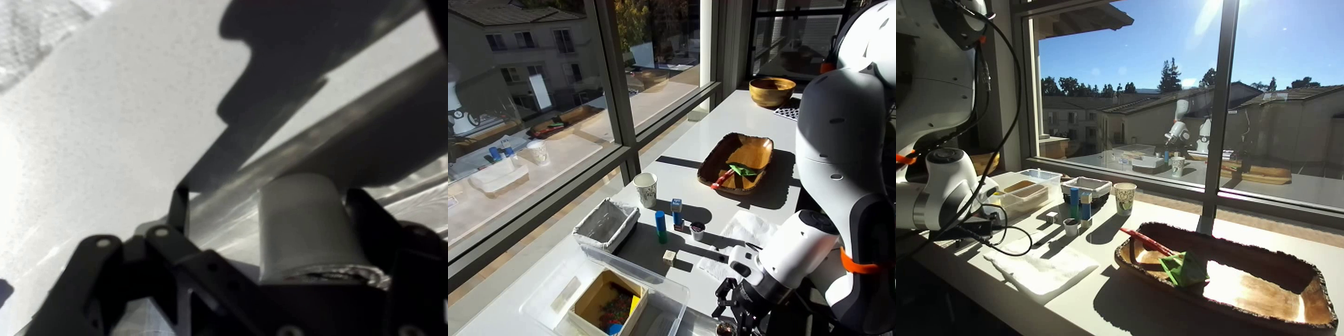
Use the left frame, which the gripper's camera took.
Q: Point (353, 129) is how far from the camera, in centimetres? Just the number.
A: 13.3
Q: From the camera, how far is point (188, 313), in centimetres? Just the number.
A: 10.1
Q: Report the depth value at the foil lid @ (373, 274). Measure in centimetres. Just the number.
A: 12.6
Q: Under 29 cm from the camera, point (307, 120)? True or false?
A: True
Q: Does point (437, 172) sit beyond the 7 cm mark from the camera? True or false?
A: True
